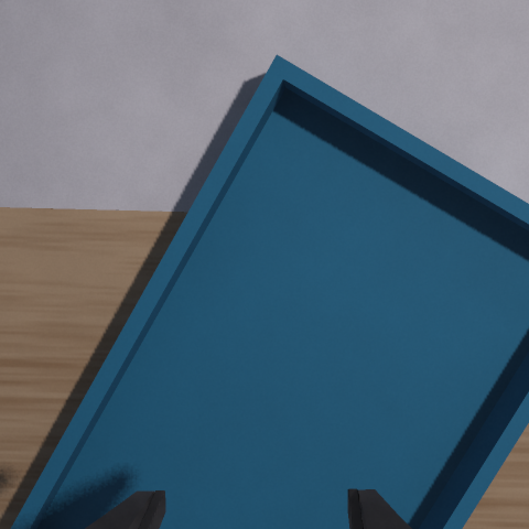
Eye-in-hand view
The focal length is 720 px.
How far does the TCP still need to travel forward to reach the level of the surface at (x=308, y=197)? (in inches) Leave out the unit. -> 5.6
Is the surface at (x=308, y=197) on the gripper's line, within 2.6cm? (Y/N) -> N
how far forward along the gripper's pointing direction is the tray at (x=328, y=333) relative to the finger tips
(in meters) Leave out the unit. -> 0.140
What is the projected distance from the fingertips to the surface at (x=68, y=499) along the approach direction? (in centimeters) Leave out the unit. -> 13.8
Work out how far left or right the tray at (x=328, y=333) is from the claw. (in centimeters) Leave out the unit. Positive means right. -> 1.8
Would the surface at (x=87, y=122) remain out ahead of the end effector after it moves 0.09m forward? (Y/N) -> Y
